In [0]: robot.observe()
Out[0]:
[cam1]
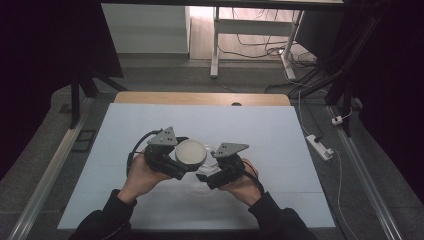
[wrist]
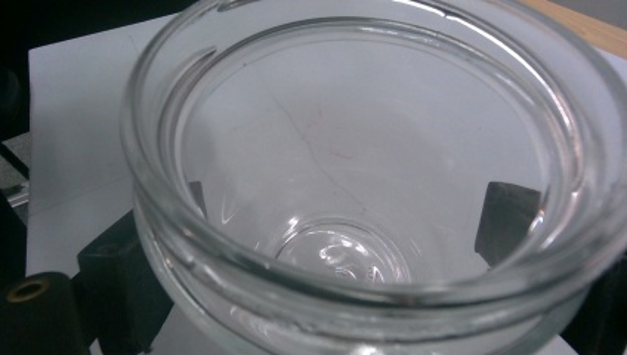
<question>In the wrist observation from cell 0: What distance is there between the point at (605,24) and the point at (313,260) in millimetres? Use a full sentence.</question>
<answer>The distance separating the point at (605,24) and the point at (313,260) is roughly 414 millimeters.</answer>
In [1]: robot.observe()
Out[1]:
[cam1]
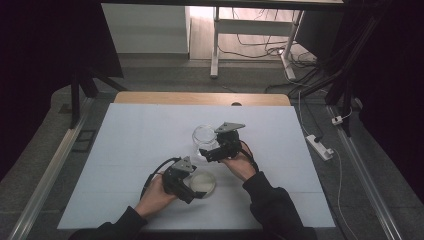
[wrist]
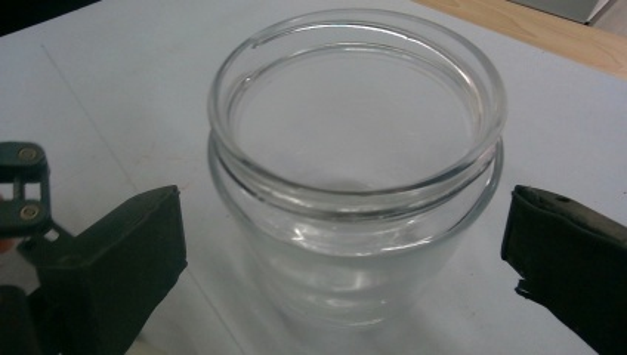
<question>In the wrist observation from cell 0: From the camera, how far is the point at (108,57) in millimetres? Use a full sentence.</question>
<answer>The range from the camera to the point at (108,57) is 346 millimeters.</answer>
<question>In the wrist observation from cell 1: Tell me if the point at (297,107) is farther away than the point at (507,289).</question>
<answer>yes</answer>
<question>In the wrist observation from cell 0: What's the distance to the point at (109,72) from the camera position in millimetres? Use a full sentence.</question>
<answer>The depth of the point at (109,72) is 328 millimeters.</answer>
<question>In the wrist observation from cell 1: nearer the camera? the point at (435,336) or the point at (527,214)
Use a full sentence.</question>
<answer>Measured from the camera, the closer of the point at (435,336) and the point at (527,214) is the point at (527,214).</answer>
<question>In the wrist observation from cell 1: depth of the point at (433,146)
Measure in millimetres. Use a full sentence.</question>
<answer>The camera sees the point at (433,146) at a depth of 200 millimeters.</answer>
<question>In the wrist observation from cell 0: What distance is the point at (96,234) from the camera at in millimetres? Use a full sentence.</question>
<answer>The estimated depth of the point at (96,234) from the camera is 211 millimeters.</answer>
